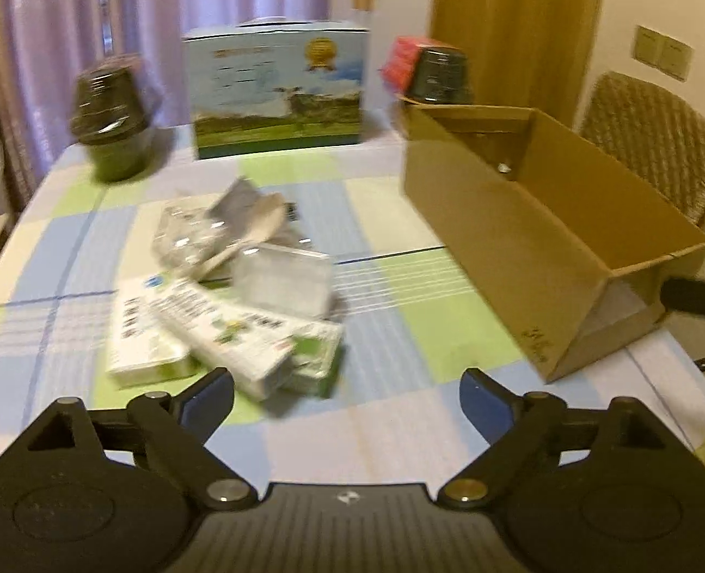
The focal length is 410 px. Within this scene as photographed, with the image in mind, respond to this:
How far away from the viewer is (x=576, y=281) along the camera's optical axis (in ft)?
0.895

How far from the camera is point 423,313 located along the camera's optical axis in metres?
0.391

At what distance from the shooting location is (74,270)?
0.395 metres

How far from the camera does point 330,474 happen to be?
0.875ft

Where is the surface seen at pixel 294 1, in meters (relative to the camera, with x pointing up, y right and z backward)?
(1.027, -0.209, -1.194)

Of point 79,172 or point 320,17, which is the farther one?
point 320,17

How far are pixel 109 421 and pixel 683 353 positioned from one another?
20.64 inches

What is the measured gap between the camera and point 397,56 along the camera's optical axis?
62.2 cm

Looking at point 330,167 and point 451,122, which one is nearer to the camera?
point 451,122

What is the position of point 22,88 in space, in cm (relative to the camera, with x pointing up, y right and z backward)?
(73.9, -125.2, -101.3)

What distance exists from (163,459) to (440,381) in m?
0.290

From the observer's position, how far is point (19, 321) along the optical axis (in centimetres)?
33.3

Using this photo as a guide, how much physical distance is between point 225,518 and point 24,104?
174.8cm

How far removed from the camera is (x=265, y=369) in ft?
0.868

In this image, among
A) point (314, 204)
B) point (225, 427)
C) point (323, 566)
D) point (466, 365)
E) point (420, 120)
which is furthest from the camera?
point (314, 204)

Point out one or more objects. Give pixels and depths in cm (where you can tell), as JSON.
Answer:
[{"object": "blue milk carton box", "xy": [277, 91], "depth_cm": 55.3}, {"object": "clear plastic case", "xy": [281, 277]}, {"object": "open cardboard box", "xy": [513, 233], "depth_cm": 33.5}]

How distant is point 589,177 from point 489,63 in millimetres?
487

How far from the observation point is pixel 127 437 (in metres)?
0.084
